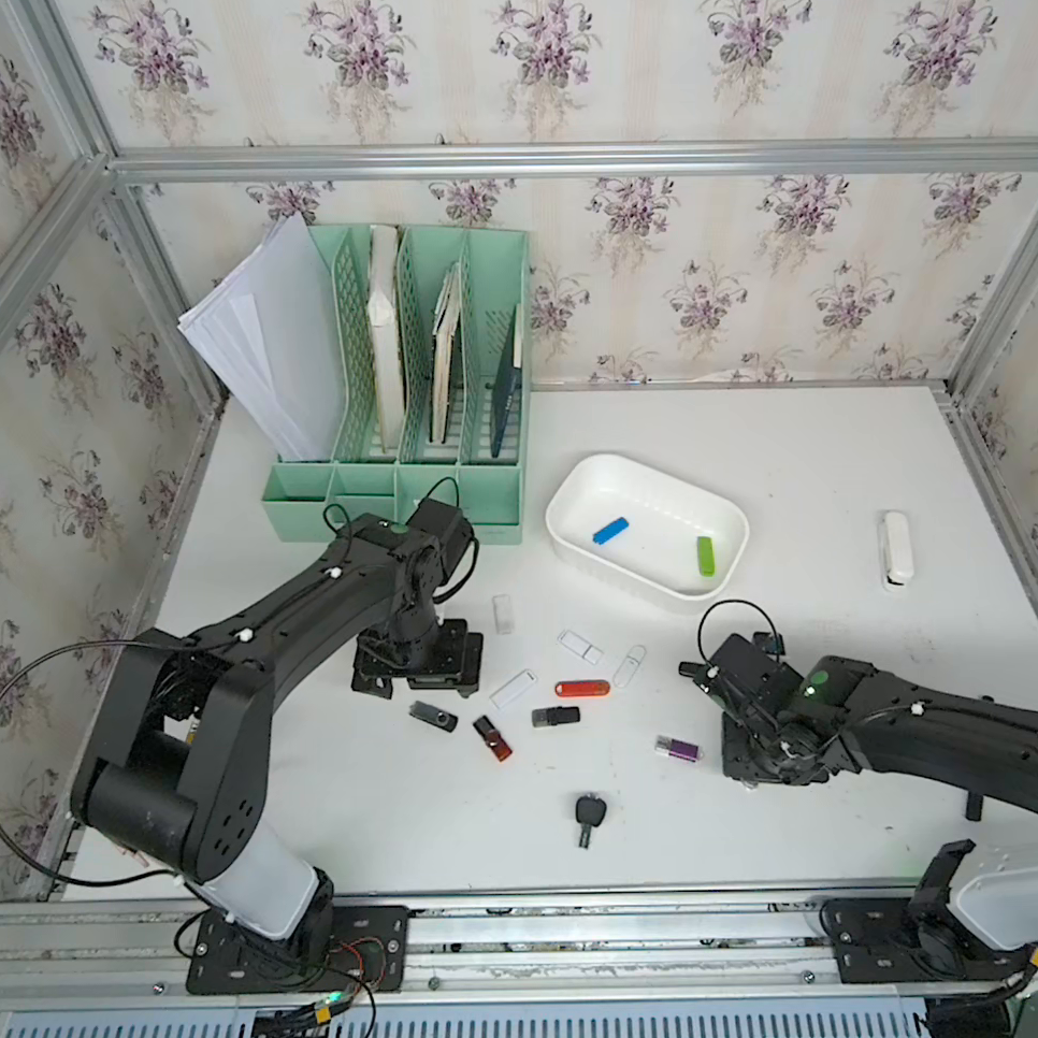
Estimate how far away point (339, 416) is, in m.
1.086
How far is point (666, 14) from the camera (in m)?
0.874
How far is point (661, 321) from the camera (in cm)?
118.8
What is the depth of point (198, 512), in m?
1.084
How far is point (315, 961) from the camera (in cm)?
67.0
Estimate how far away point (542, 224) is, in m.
1.069
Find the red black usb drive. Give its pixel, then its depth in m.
(489, 732), 0.877 m
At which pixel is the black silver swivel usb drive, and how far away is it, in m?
(444, 720), 0.887 m
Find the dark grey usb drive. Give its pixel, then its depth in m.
(550, 717), 0.897 m
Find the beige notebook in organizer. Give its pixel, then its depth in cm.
(445, 314), 102.3 cm
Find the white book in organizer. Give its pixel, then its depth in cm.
(383, 306), 94.7 cm
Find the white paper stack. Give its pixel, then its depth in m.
(274, 328), 0.977 m
